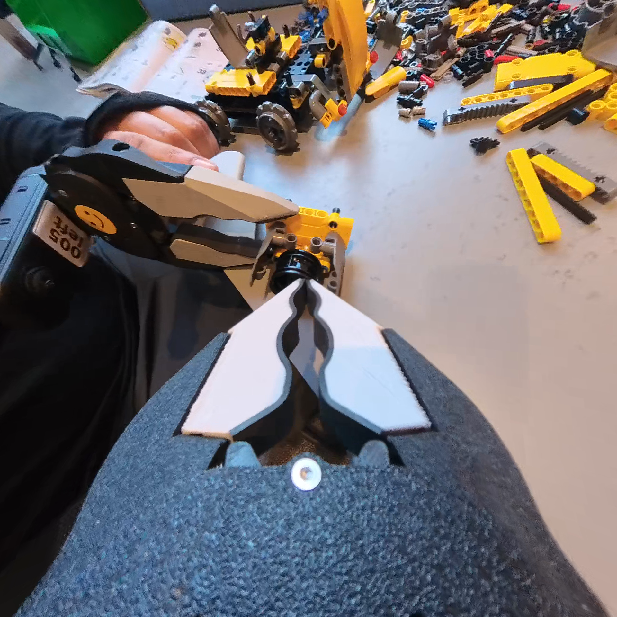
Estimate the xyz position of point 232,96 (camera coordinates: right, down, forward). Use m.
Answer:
(-0.073, -0.203, 0.248)

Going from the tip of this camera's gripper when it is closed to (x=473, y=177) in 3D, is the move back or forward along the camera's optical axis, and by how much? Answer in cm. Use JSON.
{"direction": "forward", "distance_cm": 2.7}

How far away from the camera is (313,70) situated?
0.23 metres

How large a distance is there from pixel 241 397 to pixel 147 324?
31.7cm

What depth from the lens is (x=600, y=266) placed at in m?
0.14

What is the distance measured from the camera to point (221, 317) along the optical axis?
34.0 centimetres

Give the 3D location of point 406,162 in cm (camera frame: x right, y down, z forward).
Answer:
(7.6, -11.3, 20.0)

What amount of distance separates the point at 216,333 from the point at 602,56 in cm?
40.2

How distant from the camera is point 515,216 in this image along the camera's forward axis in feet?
0.53

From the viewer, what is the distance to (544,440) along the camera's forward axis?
12.0 cm

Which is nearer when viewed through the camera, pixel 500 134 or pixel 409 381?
pixel 409 381

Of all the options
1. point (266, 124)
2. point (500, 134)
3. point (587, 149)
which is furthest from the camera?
point (266, 124)

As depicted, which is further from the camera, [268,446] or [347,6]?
[347,6]

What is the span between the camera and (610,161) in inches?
6.19

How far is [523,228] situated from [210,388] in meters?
0.19

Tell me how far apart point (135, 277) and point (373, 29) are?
416 mm

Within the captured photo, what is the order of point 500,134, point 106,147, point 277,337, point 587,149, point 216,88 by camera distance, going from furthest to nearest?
point 216,88 → point 500,134 → point 587,149 → point 106,147 → point 277,337

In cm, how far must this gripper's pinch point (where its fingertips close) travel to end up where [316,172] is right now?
12.5

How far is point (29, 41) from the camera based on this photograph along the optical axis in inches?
121.40

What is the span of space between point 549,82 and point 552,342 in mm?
193

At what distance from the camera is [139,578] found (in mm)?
39

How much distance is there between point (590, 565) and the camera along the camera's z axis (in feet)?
0.34

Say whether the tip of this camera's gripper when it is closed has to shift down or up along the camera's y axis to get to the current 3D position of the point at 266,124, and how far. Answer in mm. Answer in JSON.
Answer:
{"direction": "up", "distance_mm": 145}

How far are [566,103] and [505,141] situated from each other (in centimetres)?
4.1

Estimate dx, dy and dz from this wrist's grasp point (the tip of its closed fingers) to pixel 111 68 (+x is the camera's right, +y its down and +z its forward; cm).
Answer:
(-29.8, -35.1, 24.1)

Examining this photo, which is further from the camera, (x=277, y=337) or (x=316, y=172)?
(x=316, y=172)

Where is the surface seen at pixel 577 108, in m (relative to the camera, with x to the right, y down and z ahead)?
(0.175, -0.131, 0.169)
